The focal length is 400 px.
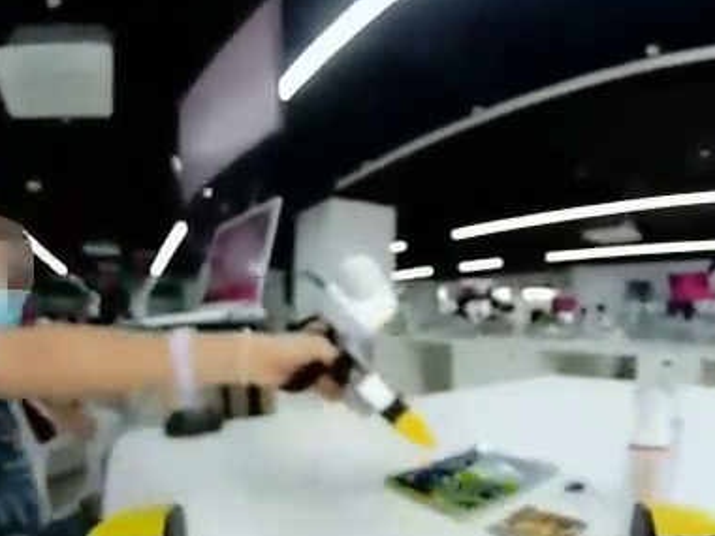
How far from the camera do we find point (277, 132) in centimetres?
75.0

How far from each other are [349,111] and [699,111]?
3098 mm

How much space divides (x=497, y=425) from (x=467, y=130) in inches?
140.00

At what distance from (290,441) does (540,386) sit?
2.302ft

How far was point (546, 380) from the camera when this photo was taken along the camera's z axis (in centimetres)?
99.7

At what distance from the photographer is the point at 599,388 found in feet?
2.73

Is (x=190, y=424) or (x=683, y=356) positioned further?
(x=683, y=356)

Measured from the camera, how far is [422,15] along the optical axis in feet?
7.58

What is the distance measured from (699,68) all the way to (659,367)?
6.976 ft

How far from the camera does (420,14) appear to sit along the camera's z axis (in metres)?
2.30

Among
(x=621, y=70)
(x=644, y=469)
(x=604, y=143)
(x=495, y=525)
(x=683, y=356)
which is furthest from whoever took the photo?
(x=604, y=143)

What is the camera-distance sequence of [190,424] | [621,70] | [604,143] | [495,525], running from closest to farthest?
1. [495,525]
2. [190,424]
3. [621,70]
4. [604,143]

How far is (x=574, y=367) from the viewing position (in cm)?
252.5

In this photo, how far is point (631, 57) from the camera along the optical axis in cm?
198.3

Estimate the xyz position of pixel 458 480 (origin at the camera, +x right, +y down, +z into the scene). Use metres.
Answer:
(0.099, 0.213, 0.352)

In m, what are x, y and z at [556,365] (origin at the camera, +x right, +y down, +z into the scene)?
(1.429, 0.678, 2.567)

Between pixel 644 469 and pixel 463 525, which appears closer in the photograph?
pixel 644 469

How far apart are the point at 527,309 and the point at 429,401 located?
14.241ft

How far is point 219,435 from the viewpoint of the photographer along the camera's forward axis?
52.8 centimetres

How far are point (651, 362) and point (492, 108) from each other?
90.18 inches

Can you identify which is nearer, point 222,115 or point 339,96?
point 222,115

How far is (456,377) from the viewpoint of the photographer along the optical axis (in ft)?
9.82

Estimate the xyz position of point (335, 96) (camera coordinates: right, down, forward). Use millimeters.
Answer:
(-229, -1552, 3382)
